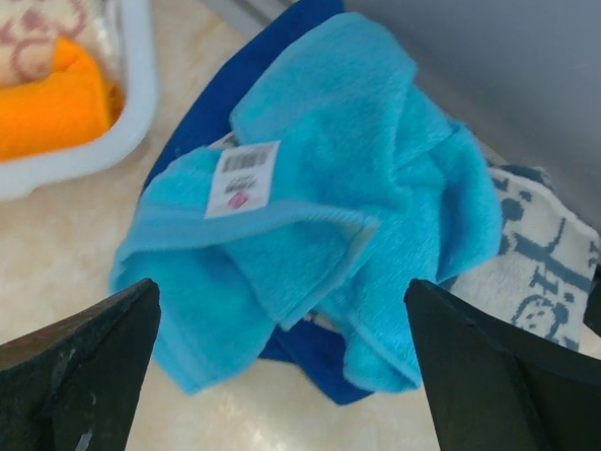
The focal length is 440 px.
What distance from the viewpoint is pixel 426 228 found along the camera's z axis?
0.21 metres

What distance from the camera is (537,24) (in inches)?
9.41

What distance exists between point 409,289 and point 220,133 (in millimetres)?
178

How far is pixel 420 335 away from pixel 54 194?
266mm

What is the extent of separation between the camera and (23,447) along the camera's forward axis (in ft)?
0.24

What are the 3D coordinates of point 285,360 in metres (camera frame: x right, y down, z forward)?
(-0.010, 0.085, 0.277)

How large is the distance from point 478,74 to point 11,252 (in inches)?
13.28

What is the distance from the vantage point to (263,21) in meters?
0.33

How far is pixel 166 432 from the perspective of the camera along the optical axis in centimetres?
27.1

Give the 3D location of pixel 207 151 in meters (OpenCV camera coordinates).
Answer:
(-0.048, -0.038, 0.227)

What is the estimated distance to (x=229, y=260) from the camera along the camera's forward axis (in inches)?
9.42

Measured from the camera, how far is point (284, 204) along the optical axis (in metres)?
0.18

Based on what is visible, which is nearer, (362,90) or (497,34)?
(362,90)

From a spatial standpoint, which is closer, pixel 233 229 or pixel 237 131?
pixel 233 229

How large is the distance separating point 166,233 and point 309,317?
108mm

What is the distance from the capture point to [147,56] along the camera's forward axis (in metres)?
0.20

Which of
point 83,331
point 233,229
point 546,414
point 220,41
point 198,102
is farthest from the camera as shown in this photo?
point 220,41

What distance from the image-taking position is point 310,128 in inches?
8.82

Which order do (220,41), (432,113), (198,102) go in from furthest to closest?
1. (220,41)
2. (198,102)
3. (432,113)

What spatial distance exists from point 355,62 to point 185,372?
195 millimetres

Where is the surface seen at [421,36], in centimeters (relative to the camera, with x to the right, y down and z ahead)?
(8.4, -13.2, 30.5)

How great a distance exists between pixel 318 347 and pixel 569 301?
14.6cm

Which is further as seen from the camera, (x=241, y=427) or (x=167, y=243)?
(x=241, y=427)
